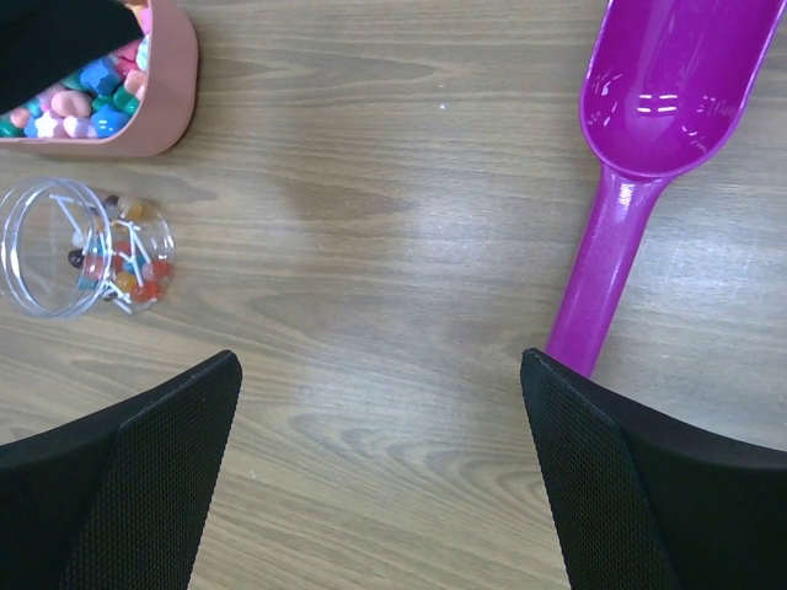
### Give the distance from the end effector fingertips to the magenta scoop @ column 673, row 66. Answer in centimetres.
Around 17.3 cm to the magenta scoop @ column 673, row 66.

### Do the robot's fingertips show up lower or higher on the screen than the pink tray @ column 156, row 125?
The robot's fingertips are lower in the picture.

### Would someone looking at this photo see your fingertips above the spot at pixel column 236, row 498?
Yes.

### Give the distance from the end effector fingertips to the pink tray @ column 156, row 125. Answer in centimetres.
Around 22.9 cm to the pink tray @ column 156, row 125.

